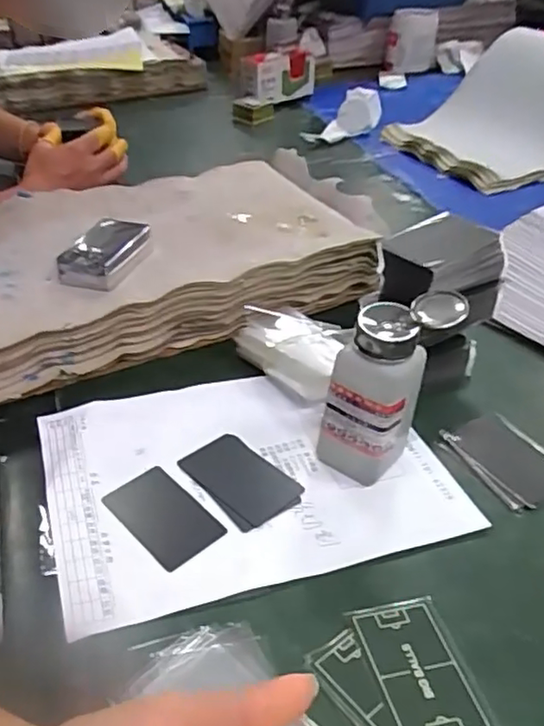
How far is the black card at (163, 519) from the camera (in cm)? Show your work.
Opposite edges: (130, 480), (200, 553)
Actual size: about 7.3 cm
Size in the image = sqrt((200 - 130)^2 + (553 - 480)^2) = 101 px
Focal length: about 610 px
Depth = focal length * actual size / size in the image = 610 * 7.3 / 101 = 44.1 cm
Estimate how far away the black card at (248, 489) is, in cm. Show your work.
Opposite edges: (207, 444), (277, 515)
Actual size: about 7.8 cm
Size in the image = sqrt((277 - 207)^2 + (515 - 444)^2) = 100 px
Depth = focal length * actual size / size in the image = 610 * 7.8 / 100 = 47.6 cm
